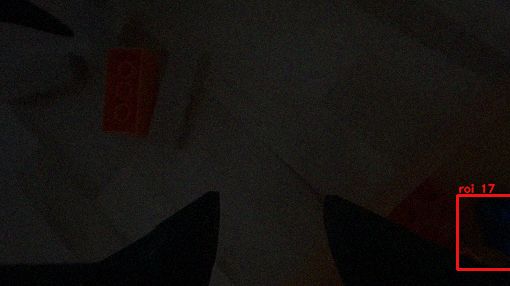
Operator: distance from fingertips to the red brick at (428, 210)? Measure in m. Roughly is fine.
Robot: 0.11 meters.
